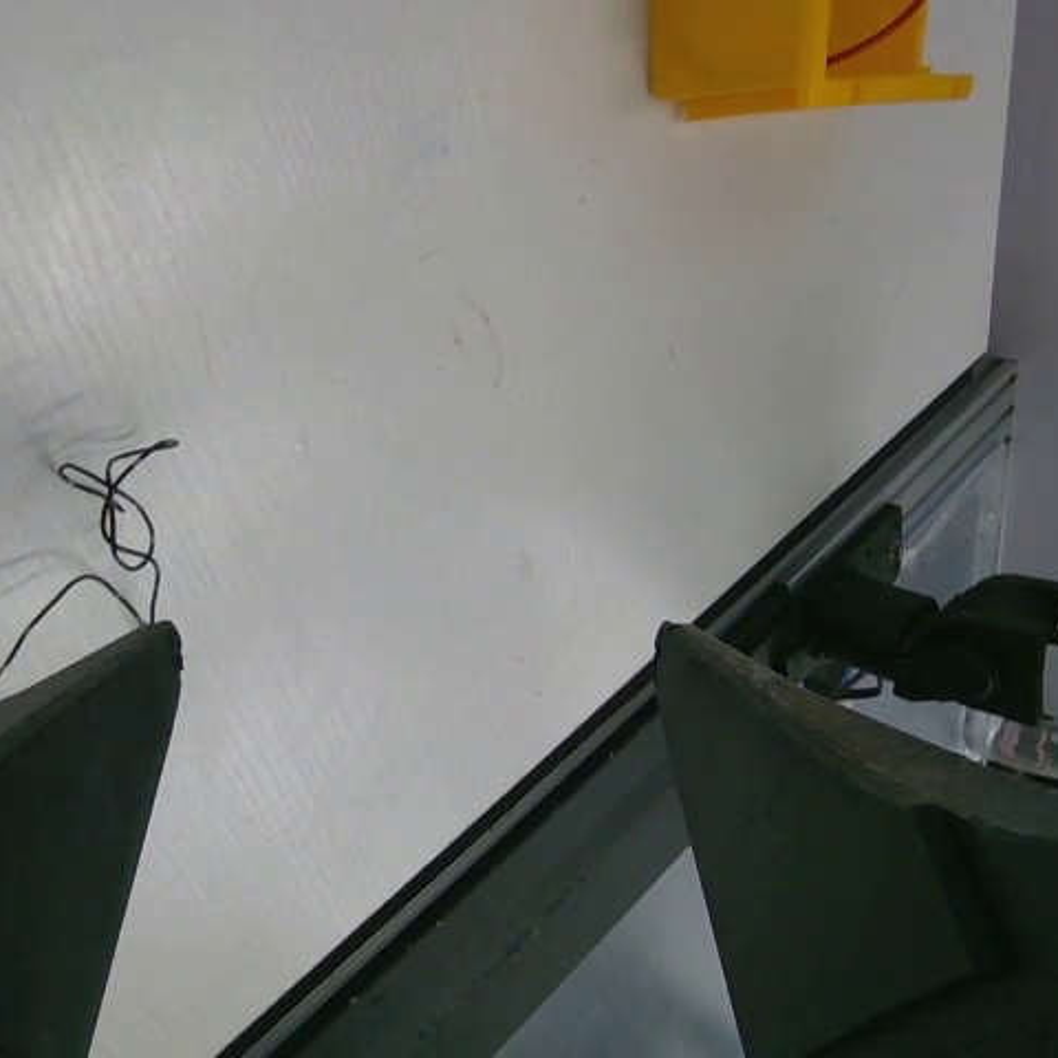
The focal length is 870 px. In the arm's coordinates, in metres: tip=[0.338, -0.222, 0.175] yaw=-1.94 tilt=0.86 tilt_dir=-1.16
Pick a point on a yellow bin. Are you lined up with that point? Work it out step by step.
Yellow bin: pixel (724, 56)
Going straight down, the gripper lands at: (92, 471)
Offset right in the picture ≈ 0.245 m
Offset up in the picture ≈ 0.138 m
Picture right, in the arm's axes = (cos(yaw), sin(yaw)) = (cos(-1.94), sin(-1.94)) = (-0.361, -0.933)
Picture up, in the arm's axes = (-sin(yaw), cos(yaw)) = (0.933, -0.361)
Move = offset right · picture right + offset up · picture up = 0.245 · (-0.361, -0.933) + 0.138 · (0.933, -0.361) = (0.040, -0.278) m
Goal = tip + move = (0.338, -0.222) + (0.040, -0.278) = (0.378, -0.500) m
Distance to move = √(0.040² + (-0.278)²) = 0.281 m
Lined up (within 0.02 m)? 0.281 ≥ 0.02, so no
